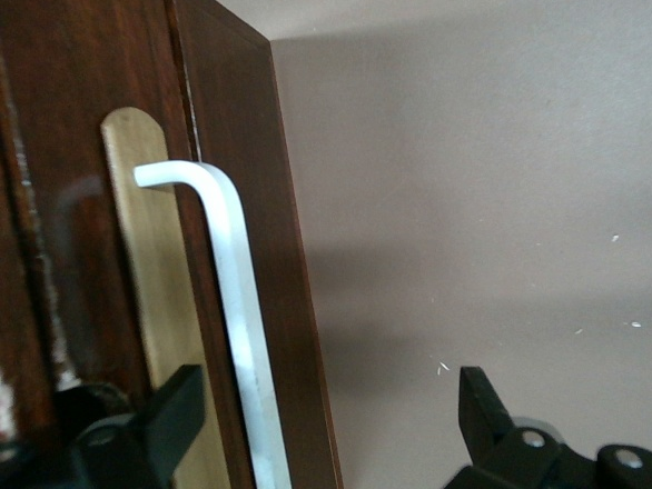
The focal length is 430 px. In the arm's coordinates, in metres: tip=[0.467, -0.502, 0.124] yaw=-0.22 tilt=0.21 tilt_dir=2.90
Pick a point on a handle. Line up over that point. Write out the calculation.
Handle: pixel (239, 289)
Going straight down, the gripper lands at: (387, 300)
Offset right in the image ~ -0.023 m
Offset up in the image ~ 0.044 m
Image right, in the arm's axes = (cos(yaw), sin(yaw)) = (cos(-0.22), sin(-0.22)) = (0.976, -0.218)
Image up, in the arm's axes = (-sin(yaw), cos(yaw)) = (0.218, 0.976)
Move = offset right * image right + offset up * image up = -0.023 * (0.976, -0.218) + 0.044 * (0.218, 0.976) = (-0.013, 0.048) m
New position = tip + move = (0.467, -0.502) + (-0.013, 0.048) = (0.454, -0.454) m
Length of the move = sqrt((-0.013)**2 + 0.048**2) = 0.050 m
Lined up before the move (within 0.02 m)? 0.050 >= 0.02, so no
